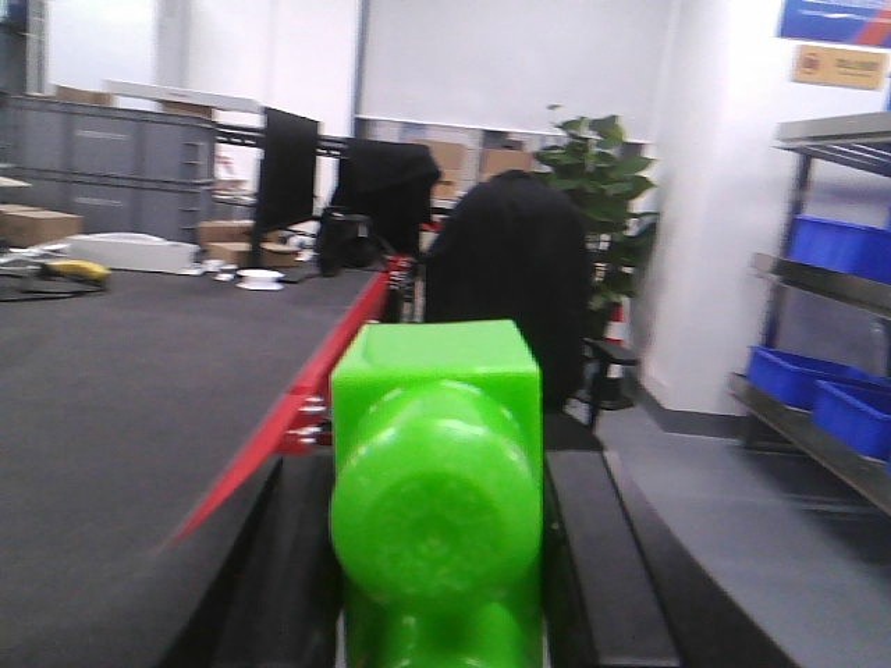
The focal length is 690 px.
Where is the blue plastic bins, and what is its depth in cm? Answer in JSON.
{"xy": [834, 251], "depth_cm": 235.6}
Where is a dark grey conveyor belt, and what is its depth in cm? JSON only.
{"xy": [127, 377], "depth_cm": 106.3}
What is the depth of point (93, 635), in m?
0.069
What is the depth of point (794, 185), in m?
2.842
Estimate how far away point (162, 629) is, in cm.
7.0
